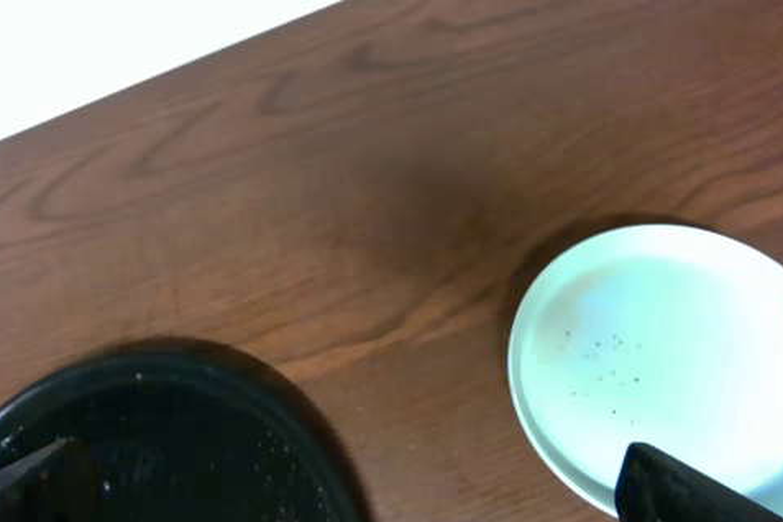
how much left or right till im lined up with the pale light-blue plate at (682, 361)
Reply in plain English. -> Measured sideways from the fingers, the position of the pale light-blue plate is 21.2 centimetres to the right.
How much lateral travel brings the tool tip in line with the tray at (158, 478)? Reply in plain English. -> Compared with the fingertips, the tray sits off to the side by 13.8 centimetres to the left.
Distance from the jaw tips to the tray along the approach axis? Reply in plain English. -> The along-axis distance from the fingertips to the tray works out to 21.8 centimetres.
